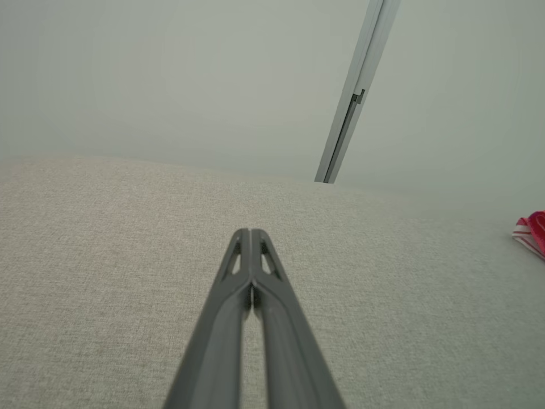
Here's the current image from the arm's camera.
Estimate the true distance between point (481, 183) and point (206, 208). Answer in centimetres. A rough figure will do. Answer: Looks like 92 cm.
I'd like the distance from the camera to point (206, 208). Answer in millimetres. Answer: 327 mm, roughly.
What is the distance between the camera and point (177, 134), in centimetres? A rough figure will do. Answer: Roughly 68 cm.
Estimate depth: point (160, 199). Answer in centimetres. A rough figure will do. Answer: Close to 33 cm.
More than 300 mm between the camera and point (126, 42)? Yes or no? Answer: yes
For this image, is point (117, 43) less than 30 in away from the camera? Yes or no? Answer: yes
